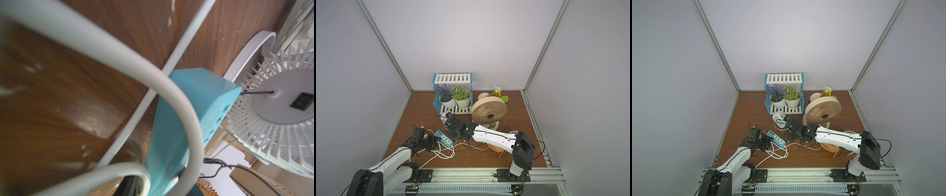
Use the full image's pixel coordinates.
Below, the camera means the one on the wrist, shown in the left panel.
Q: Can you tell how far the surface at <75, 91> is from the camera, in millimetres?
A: Around 43 millimetres.
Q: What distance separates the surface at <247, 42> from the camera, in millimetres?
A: Around 122 millimetres.
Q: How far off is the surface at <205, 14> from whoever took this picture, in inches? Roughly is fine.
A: Around 2 inches.
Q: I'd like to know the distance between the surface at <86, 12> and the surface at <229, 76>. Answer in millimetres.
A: Around 138 millimetres.
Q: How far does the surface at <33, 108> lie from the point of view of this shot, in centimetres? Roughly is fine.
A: Around 4 centimetres.
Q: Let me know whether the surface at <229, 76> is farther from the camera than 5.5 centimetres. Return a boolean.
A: True
